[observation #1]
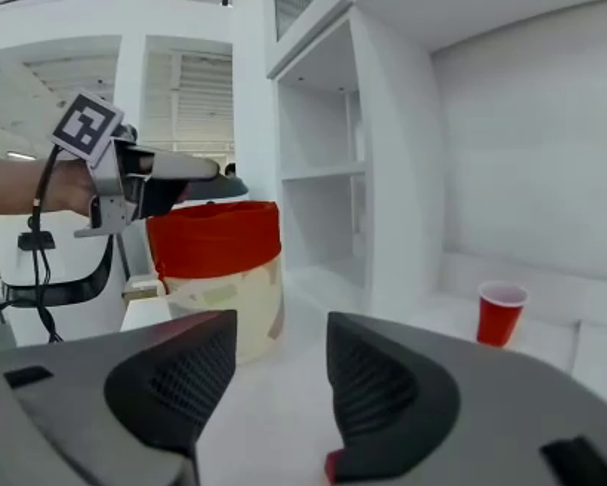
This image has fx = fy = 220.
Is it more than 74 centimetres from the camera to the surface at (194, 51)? yes
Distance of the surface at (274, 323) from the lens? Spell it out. thirty centimetres
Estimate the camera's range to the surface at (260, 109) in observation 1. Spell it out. one hundred six centimetres
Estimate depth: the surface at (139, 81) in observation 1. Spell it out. one hundred eleven centimetres
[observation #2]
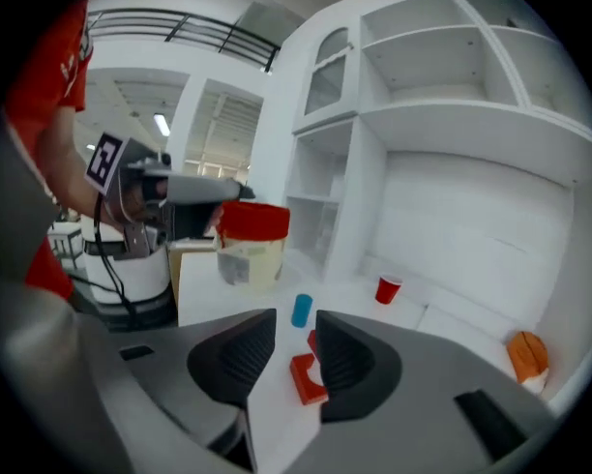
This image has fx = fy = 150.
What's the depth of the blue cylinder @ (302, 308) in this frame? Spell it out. twenty-four centimetres
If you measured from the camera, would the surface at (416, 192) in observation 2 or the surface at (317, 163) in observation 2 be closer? the surface at (416, 192) in observation 2
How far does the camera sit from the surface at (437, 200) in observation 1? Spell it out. thirty-eight centimetres
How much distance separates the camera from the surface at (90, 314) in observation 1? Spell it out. seventy-two centimetres
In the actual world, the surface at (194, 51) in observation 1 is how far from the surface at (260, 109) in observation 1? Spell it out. one hundred twenty-one centimetres
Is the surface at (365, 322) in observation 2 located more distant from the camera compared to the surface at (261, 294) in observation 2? no
